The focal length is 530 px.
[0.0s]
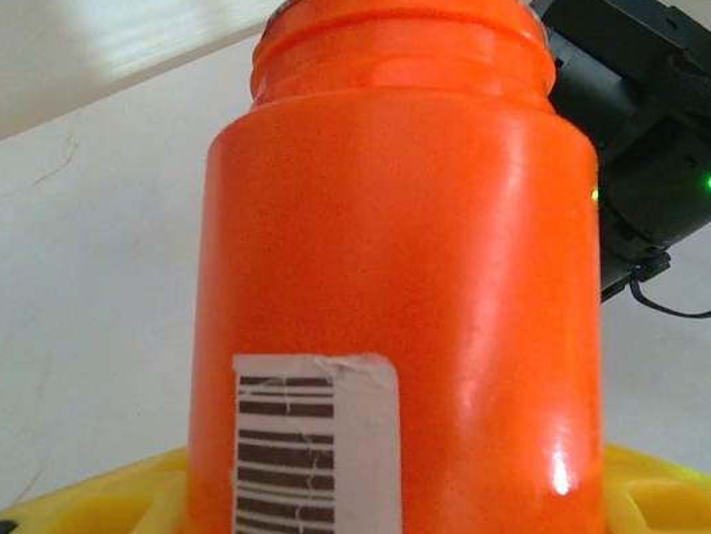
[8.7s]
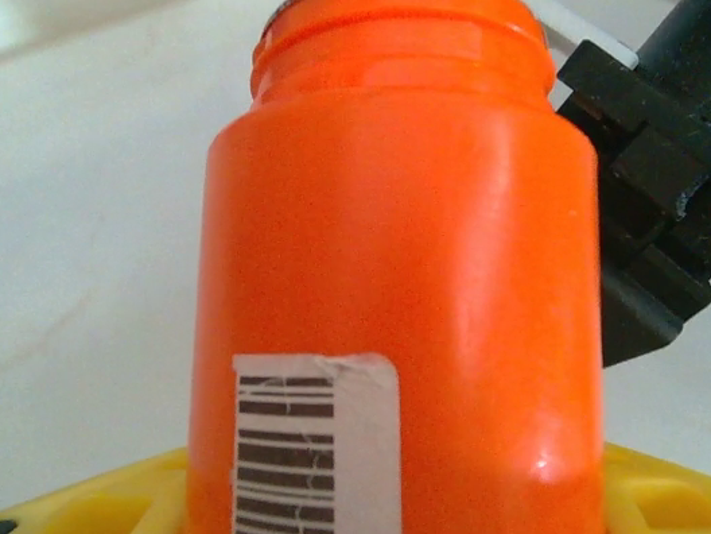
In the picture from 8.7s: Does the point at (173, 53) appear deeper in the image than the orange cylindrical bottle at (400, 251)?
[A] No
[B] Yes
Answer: B
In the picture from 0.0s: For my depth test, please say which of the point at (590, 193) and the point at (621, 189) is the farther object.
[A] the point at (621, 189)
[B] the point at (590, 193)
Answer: A
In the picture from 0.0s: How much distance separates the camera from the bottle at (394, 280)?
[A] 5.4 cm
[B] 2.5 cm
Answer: A
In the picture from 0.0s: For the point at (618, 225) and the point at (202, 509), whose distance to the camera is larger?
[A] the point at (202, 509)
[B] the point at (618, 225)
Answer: B
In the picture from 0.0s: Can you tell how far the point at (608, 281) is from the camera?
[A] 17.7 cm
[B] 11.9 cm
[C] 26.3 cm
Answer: C
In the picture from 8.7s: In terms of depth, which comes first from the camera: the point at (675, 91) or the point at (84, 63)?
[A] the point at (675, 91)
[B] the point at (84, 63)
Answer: A
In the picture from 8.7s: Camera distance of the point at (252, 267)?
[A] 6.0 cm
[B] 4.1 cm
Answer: A
